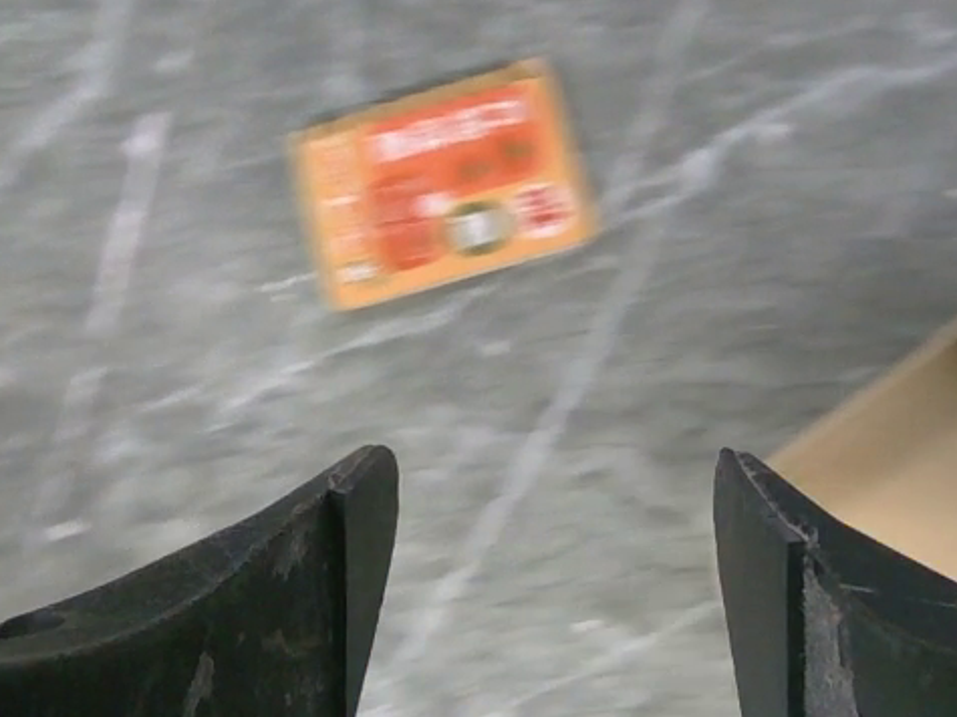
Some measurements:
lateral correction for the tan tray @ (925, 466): 12.7 centimetres to the right
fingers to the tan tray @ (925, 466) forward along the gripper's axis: 9.2 centimetres
